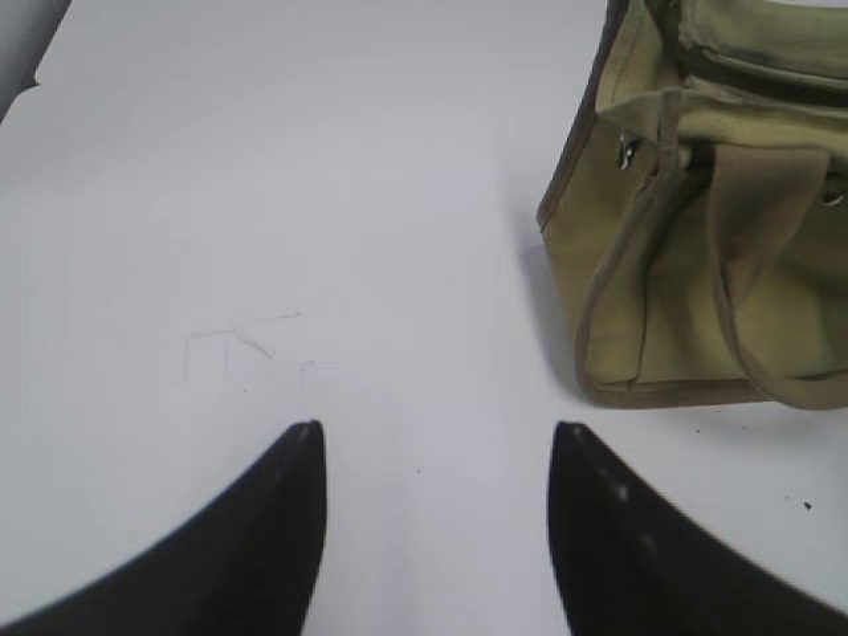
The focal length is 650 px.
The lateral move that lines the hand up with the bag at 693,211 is 76 mm to the right.
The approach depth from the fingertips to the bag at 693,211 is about 90 mm.
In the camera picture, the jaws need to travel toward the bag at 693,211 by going up.
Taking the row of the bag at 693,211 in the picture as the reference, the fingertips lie below it.
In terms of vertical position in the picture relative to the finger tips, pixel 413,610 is further down.
